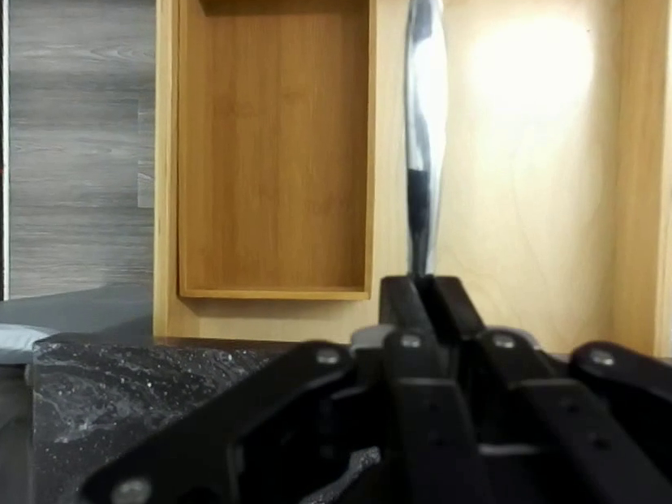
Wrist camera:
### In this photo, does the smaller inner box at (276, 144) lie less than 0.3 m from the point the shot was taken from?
No.

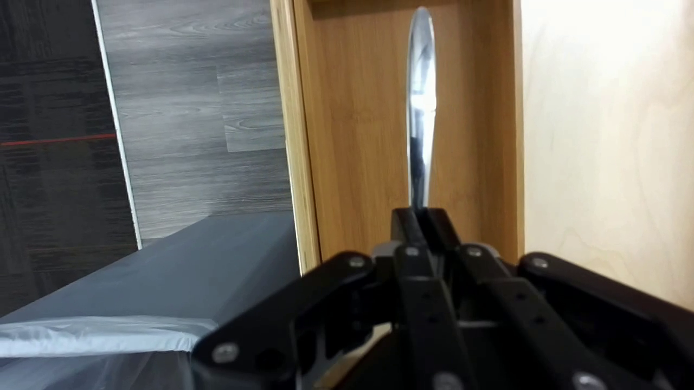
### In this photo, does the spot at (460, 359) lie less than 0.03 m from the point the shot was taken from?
No.

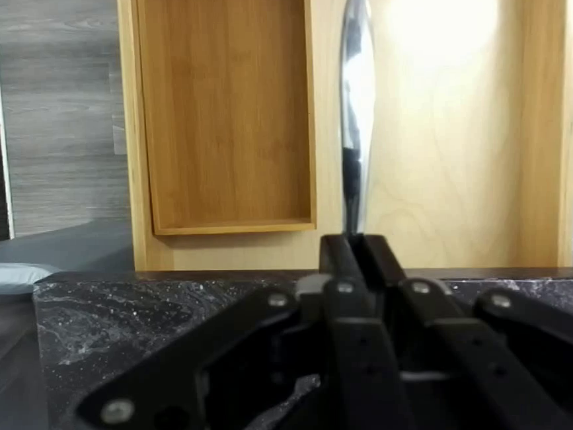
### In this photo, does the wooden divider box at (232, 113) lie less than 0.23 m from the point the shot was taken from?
No.

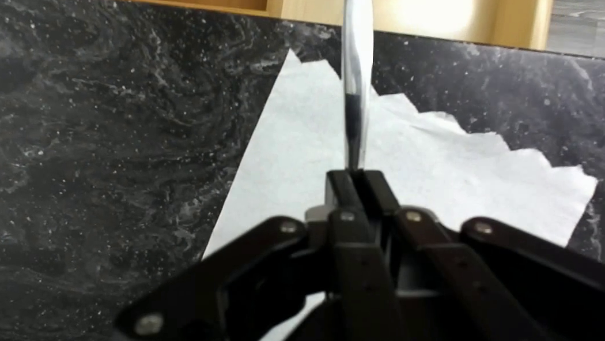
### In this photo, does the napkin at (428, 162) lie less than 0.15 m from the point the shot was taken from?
No.

